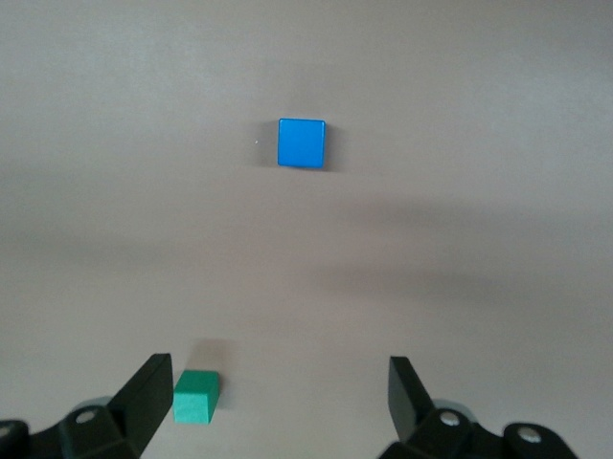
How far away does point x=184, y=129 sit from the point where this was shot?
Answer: 43.7 centimeters
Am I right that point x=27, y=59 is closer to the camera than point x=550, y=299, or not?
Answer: Yes
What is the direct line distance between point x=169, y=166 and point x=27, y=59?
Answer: 19.3 centimeters
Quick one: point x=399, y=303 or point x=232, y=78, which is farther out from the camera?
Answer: Point x=399, y=303
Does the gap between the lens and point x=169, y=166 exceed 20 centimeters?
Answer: Yes
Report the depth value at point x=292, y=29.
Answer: 40.7 centimeters
